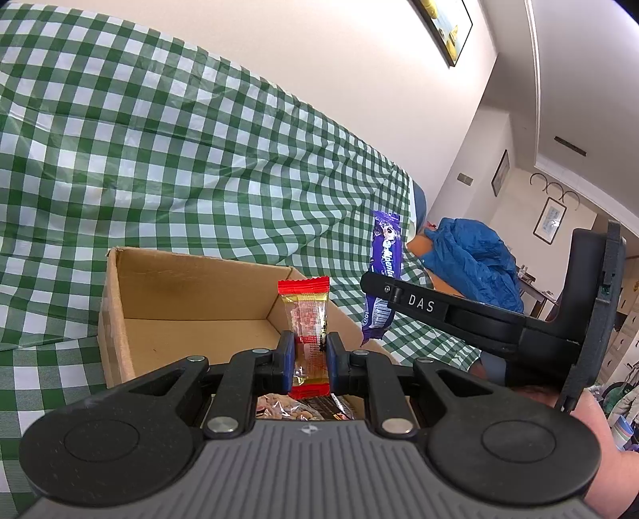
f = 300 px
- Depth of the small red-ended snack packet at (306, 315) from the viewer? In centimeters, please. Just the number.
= 15.5
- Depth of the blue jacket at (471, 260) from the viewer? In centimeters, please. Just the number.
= 110.1
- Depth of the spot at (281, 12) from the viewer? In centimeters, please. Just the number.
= 60.4
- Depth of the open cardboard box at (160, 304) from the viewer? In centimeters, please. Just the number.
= 34.1
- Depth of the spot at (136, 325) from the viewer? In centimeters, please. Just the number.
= 32.1
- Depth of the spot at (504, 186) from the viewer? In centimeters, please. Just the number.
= 350.4
